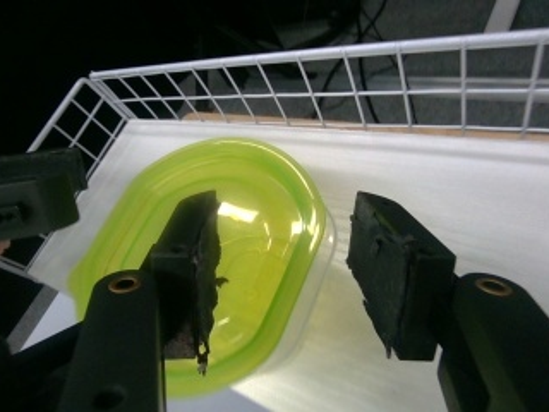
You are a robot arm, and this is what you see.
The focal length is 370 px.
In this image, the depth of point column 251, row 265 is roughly 19.6 centimetres.
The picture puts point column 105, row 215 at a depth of 26.8 centimetres.
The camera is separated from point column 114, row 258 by 22.6 centimetres.
